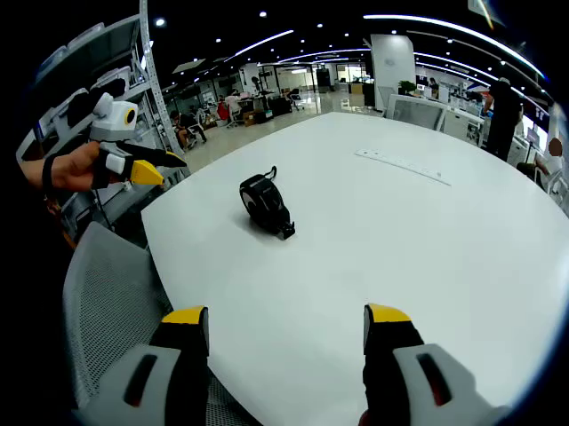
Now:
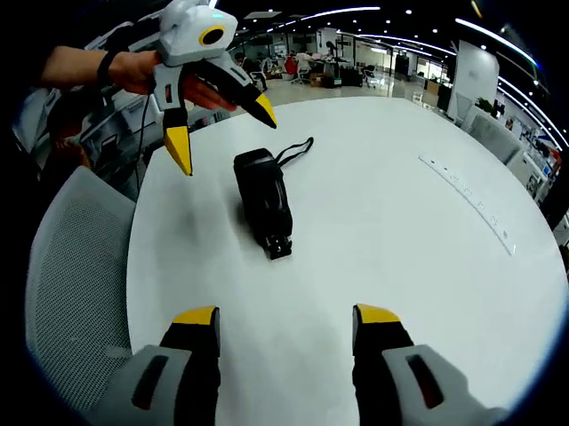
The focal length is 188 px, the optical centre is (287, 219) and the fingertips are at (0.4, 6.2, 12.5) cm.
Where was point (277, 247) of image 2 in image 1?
[286, 229]
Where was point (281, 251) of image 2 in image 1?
[289, 231]
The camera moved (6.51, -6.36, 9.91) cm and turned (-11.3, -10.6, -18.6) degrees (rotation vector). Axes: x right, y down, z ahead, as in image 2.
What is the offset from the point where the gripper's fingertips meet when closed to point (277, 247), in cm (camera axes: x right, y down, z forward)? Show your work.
In image 1: (286, 229)
Lens distortion: small
With the camera's turn undone = (286, 229) rotated by (11.3, 10.6, 18.6) degrees = (324, 197)
Disparity in y = 197 - 247 = -50 px
Pixels from centre = 197 - 219 = -22 px
Depth = (focal length · move down - pixels from centre · move ahead) / disparity = (188 · (-6.36) - (-22) · 9.91) / (-50) = (-1195.68 - (-218.02)) / (-50) = -977.66 / (-50) = 19.6 cm
Right of the camera = (x - centre x) · depth / focal length = (277 - 287) · 19.6 / 188 = -1.0 cm
Down from the camera = (y - centre y) · depth / focal length = (247 - 219) · 19.6 / 188 = 2.9 cm
From the fingertips = (right, down, depth) - fingertips = (-1.0, 2.9, 19.6) - (0.4, 6.2, 12.5) = (-1.4, -3.3, 7.1) cm
Is that point where the fingertips would close? no
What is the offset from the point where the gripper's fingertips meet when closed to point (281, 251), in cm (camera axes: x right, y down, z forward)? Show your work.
In image 1: (289, 231)
Lens distortion: small
With the camera's turn undone = (289, 231) rotated by (11.3, 10.6, 18.6) degrees = (326, 200)
Disparity in y = 200 - 251 = -51 px
Pixels from centre = 200 - 219 = -19 px
Depth = (focal length · move down - pixels from centre · move ahead) / disparity = (188 · (-6.36) - (-19) · 9.91) / (-51) = (-1195.68 - (-188.29)) / (-51) = -1007.39 / (-51) = 19.8 cm
Right of the camera = (x - centre x) · depth / focal length = (281 - 287) · 19.8 / 188 = -0.6 cm
Down from the camera = (y - centre y) · depth / focal length = (251 - 219) · 19.8 / 188 = 3.4 cm
From the fingertips = (right, down, depth) - fingertips = (-0.6, 3.4, 19.8) - (0.4, 6.2, 12.5) = (-1.0, -2.8, 7.3) cm
Is that point where the fingertips would close? no
